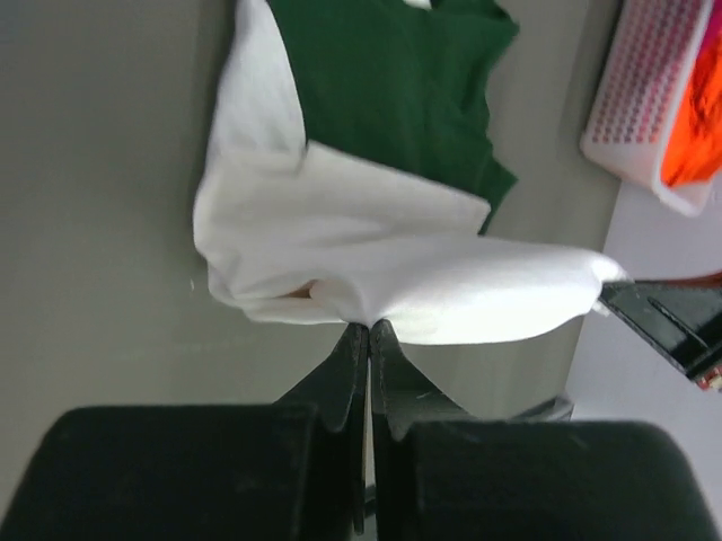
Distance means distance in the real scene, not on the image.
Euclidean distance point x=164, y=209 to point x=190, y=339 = 8.6 cm
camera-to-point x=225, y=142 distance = 25.1 cm
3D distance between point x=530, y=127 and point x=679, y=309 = 24.7 cm
